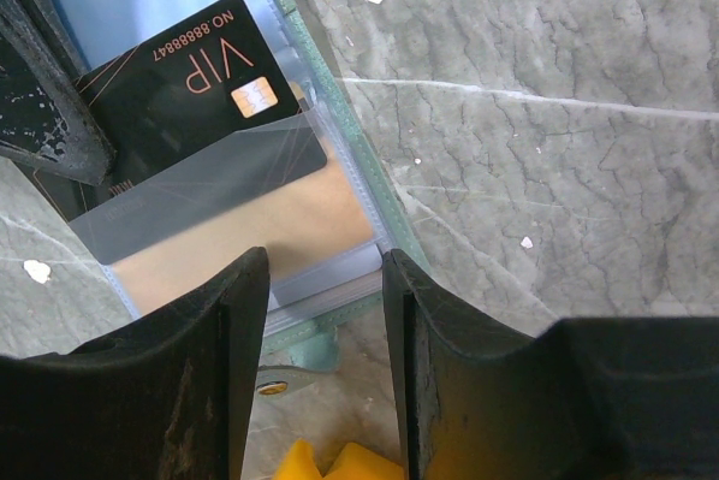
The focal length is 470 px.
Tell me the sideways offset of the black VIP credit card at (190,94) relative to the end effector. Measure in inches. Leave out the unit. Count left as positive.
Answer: +1.6
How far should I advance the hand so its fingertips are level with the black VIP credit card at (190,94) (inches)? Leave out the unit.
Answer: 1.0
